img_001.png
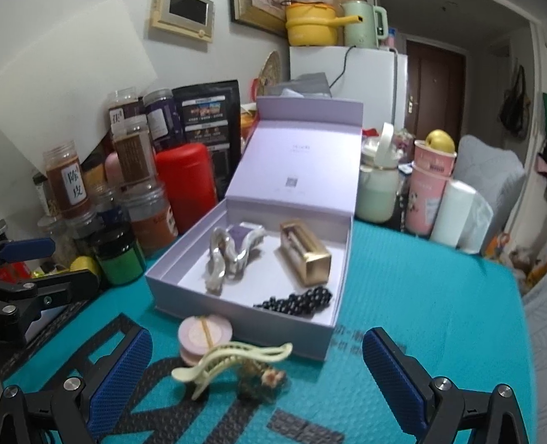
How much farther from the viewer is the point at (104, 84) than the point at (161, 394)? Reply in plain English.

Roughly 0.16 m.

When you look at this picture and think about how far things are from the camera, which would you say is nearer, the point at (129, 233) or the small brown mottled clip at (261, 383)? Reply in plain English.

The small brown mottled clip at (261, 383) is the nearer one.

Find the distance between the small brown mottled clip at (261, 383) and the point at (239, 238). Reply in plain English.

Close to 0.24 m.

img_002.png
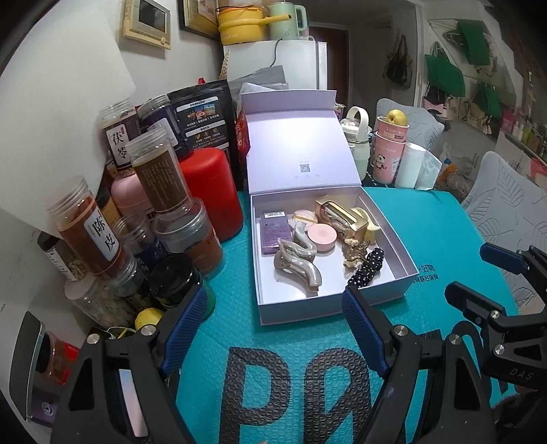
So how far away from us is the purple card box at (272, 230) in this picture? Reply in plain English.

Approximately 0.37 m.

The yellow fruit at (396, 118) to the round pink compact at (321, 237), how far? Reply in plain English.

About 0.35 m.

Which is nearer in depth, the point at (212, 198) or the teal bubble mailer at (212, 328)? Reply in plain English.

That would be the teal bubble mailer at (212, 328).

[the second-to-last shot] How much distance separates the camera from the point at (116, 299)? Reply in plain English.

The camera is 0.31 m from the point at (116, 299).

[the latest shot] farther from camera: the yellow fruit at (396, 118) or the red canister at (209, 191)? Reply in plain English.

I'd go with the yellow fruit.

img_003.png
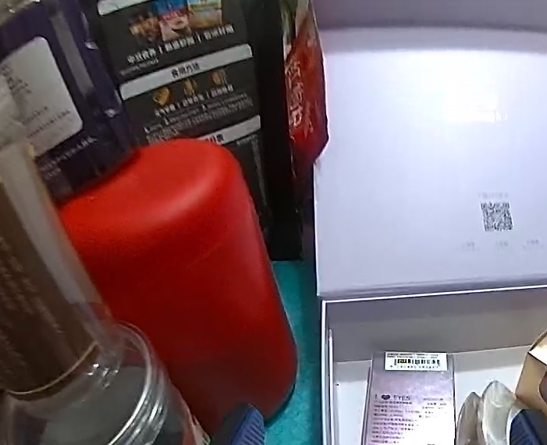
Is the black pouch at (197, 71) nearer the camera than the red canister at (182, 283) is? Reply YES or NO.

NO

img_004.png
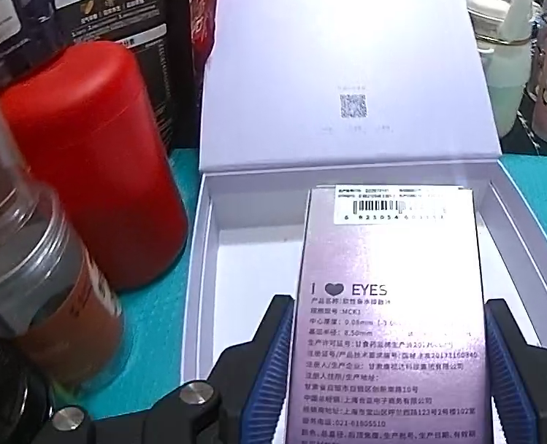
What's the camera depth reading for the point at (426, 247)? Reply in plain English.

Somewhere near 0.11 m.

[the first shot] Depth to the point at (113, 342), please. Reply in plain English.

That's 0.24 m.

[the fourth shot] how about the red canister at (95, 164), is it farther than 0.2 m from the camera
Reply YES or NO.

YES

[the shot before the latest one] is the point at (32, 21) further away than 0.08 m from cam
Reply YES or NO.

YES

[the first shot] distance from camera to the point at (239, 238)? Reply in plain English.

Close to 0.41 m.

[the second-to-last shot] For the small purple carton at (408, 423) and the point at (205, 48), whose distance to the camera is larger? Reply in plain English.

My answer is the point at (205, 48).

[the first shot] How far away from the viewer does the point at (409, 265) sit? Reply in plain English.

Close to 0.37 m.

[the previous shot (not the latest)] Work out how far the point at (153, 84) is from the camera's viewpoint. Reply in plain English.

Approximately 0.28 m.

